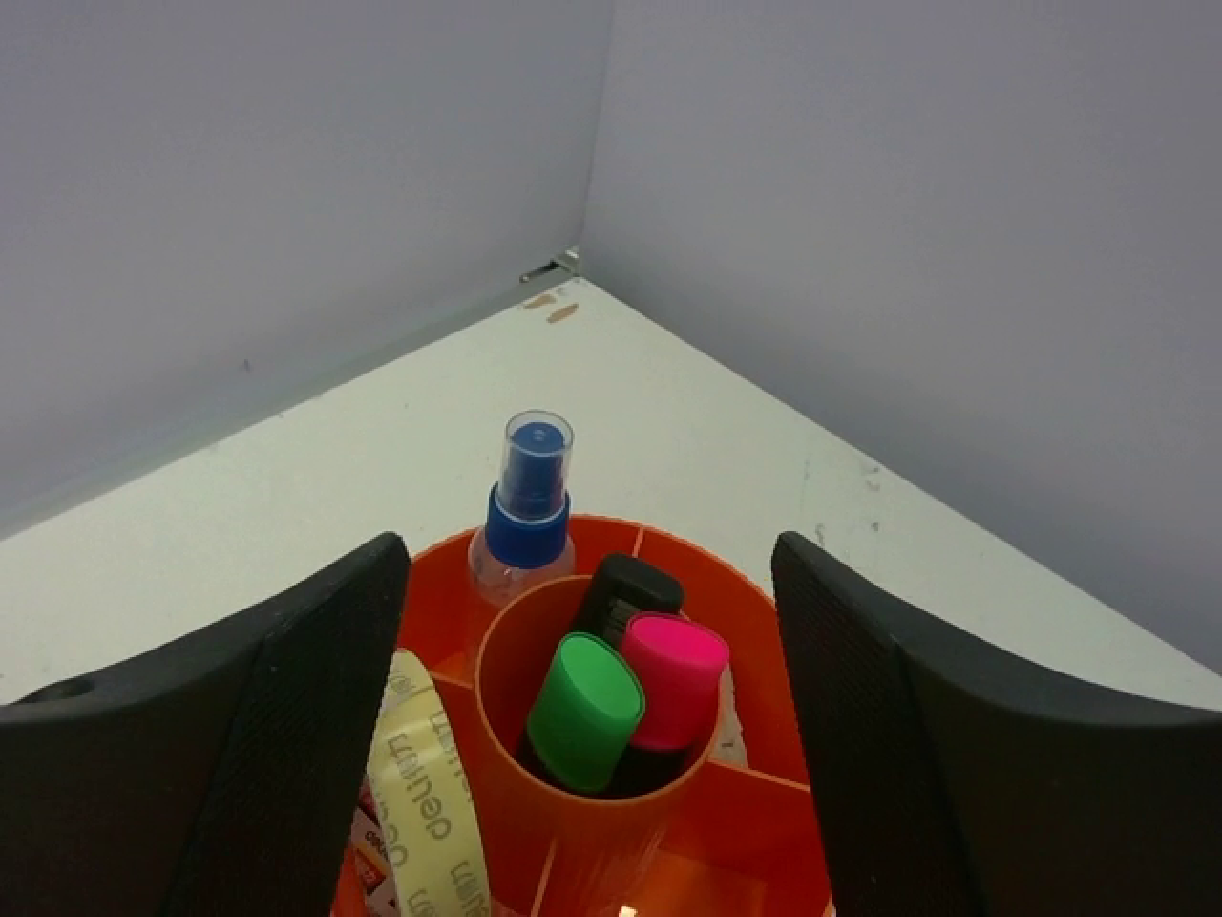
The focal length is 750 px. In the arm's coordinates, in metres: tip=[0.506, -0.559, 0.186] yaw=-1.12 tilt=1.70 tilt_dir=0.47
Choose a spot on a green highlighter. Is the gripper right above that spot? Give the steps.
Green highlighter: pixel (587, 711)
Going straight down, the gripper lands at: (566, 674)
Gap right in the image ≈ 0.005 m
Gap up in the image ≈ -0.007 m
Image right, in the arm's axes = (cos(yaw), sin(yaw)) = (cos(-1.12), sin(-1.12)) = (0.436, -0.900)
Image up, in the arm's axes = (-sin(yaw), cos(yaw)) = (0.900, 0.436)
Move = gap right × image right + gap up × image up = 0.005 × (0.436, -0.900) + (-0.007) × (0.900, 0.436) = (-0.004, -0.008) m
Goal = tip + move = (0.506, -0.559) + (-0.004, -0.008) = (0.502, -0.567) m
Length of the move = √((-0.004)² + (-0.008)²) = 0.009 m
Lined up (within 0.02 m)? 0.009 < 0.02, so yes
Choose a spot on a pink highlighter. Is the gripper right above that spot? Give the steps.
Pink highlighter: pixel (676, 658)
Going straight down, the gripper lands at: (566, 674)
Gap right in the image ≈ 0.026 m
Gap up in the image ≈ 0.006 m
Image right, in the arm's axes = (cos(yaw), sin(yaw)) = (cos(-1.12), sin(-1.12)) = (0.436, -0.900)
Image up, in the arm's axes = (-sin(yaw), cos(yaw)) = (0.900, 0.436)
Move = gap right × image right + gap up × image up = 0.026 × (0.436, -0.900) + 0.006 × (0.900, 0.436) = (0.017, -0.021) m
Goal = tip + move = (0.506, -0.559) + (0.017, -0.021) = (0.523, -0.580) m
Length of the move = √(0.017² + (-0.021)²) = 0.027 m
Lined up (within 0.02 m)? 0.027 ≥ 0.02, so no
